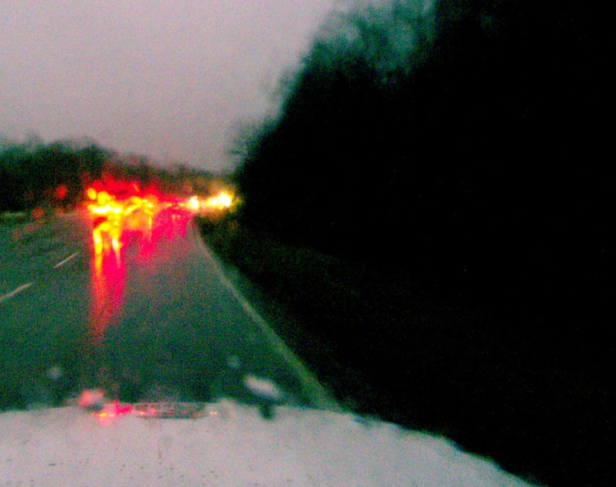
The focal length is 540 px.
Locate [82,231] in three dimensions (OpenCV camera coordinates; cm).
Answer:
(-3090, -133, 6967)

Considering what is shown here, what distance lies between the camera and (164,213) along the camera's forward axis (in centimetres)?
4554

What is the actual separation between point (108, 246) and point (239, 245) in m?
18.1

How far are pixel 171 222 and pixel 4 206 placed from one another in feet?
54.0

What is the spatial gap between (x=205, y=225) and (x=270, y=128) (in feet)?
23.8

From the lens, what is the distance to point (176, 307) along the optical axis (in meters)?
7.99

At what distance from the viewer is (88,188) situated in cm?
6918

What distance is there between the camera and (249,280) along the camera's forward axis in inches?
454

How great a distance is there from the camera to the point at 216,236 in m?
24.2

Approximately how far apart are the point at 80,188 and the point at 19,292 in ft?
217

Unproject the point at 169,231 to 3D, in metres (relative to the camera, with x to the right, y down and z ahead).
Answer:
(-12.06, -0.91, 45.81)

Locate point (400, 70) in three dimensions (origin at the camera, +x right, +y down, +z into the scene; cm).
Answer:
(224, -450, 1506)

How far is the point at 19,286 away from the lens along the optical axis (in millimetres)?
8889

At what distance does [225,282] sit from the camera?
10873mm

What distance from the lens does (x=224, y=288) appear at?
992 cm

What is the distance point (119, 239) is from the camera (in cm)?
3335
